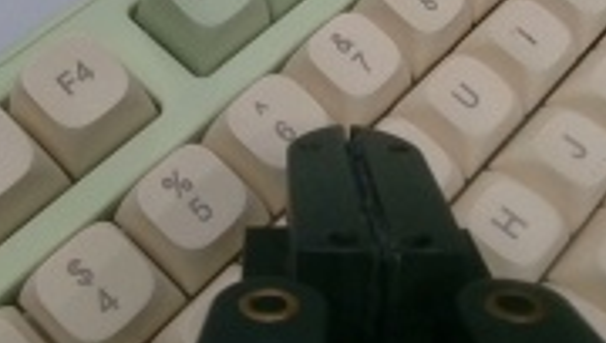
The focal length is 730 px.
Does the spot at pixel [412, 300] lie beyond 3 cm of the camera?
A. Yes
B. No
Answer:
A.
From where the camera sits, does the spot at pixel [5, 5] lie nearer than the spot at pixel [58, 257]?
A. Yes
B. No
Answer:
B.
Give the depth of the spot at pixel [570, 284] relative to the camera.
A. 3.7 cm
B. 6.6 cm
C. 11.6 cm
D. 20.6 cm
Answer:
C.
